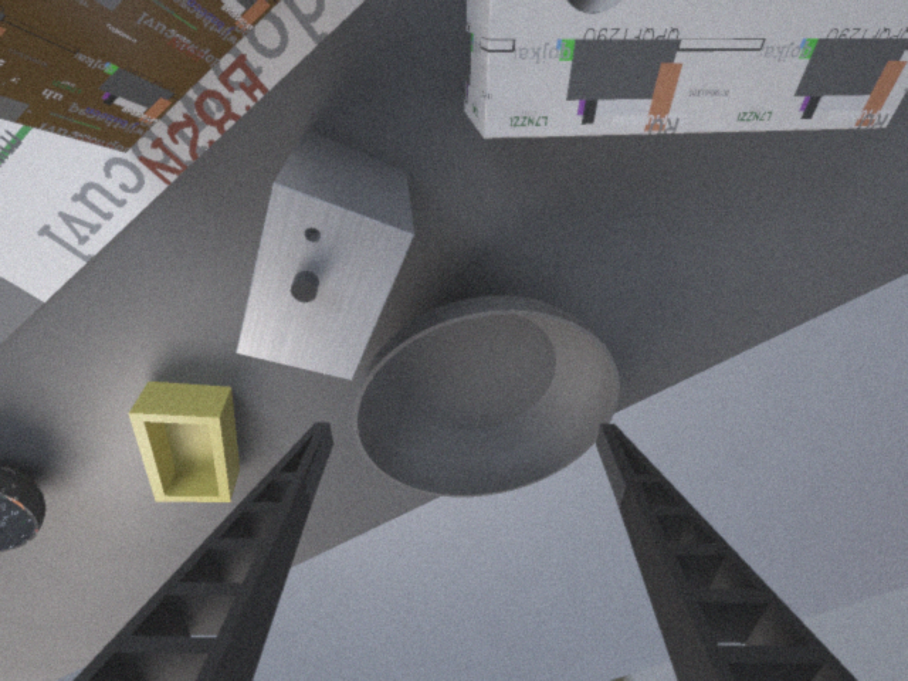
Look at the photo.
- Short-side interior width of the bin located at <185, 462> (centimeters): 3.5
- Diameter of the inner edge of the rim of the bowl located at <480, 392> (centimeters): 15.7
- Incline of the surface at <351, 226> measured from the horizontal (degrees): 0
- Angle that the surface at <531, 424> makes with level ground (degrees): 39
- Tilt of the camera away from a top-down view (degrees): 39
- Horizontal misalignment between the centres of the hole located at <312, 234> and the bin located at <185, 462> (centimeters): 20.9
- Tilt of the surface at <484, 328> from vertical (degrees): 90
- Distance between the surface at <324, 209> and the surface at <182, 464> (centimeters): 26.1
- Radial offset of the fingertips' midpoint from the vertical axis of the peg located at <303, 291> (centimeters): 7.0
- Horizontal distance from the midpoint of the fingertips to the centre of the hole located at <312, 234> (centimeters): 8.0
